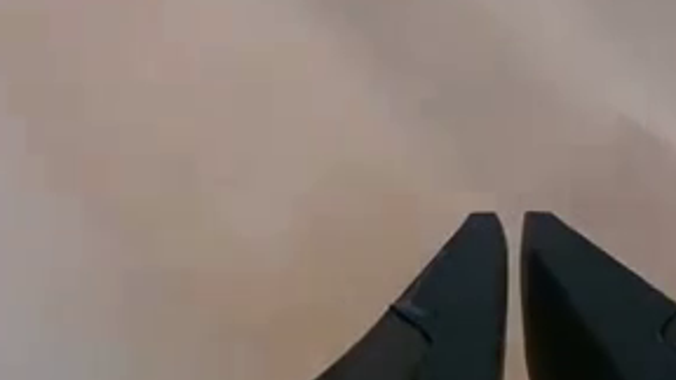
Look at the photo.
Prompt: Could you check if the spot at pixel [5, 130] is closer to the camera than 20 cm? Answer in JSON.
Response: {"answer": true}

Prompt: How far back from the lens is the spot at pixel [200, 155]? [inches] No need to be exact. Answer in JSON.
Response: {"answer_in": 6}

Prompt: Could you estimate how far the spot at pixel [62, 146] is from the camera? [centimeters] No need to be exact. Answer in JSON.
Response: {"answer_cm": 16}

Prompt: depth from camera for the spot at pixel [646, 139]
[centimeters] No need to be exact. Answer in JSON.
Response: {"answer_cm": 15}

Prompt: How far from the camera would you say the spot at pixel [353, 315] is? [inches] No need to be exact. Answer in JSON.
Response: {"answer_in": 6}

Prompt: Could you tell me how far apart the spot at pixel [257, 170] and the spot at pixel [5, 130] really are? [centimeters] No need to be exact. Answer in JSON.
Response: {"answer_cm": 5}

